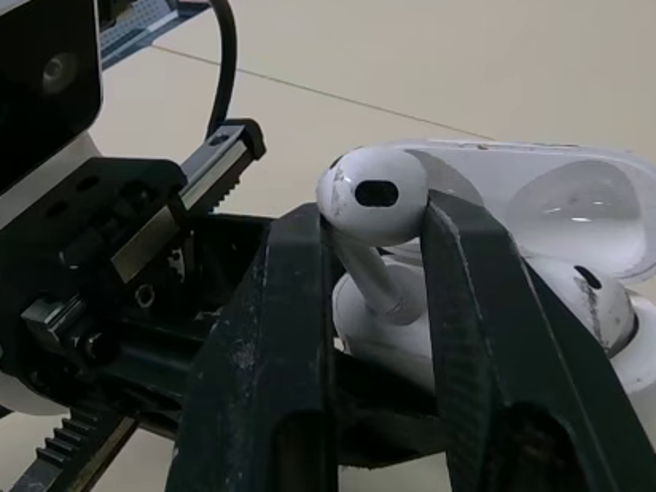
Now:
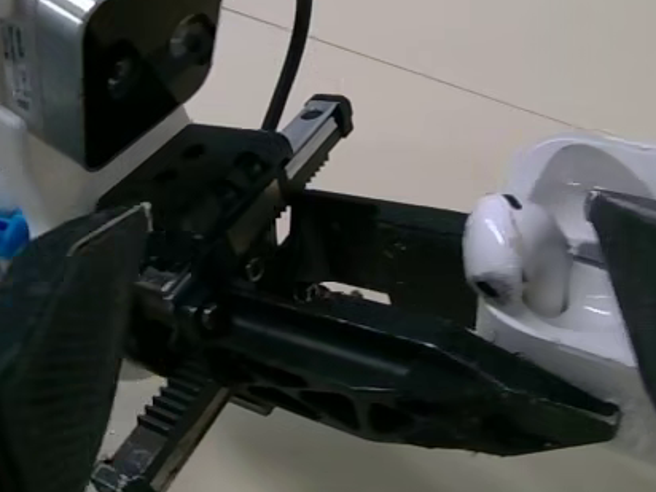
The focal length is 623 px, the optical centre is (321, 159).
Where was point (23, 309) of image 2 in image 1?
on the gripper
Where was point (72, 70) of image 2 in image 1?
out of view
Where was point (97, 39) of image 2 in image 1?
out of view
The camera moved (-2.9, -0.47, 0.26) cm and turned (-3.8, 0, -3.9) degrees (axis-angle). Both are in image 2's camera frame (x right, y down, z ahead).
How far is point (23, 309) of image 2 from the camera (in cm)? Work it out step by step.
In image 1: it moves with the camera, so can't triangulate
Depth ≈ 6.5 cm
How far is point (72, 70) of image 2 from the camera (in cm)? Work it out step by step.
In image 1: out of view, so can't triangulate
Depth ≈ 10.5 cm
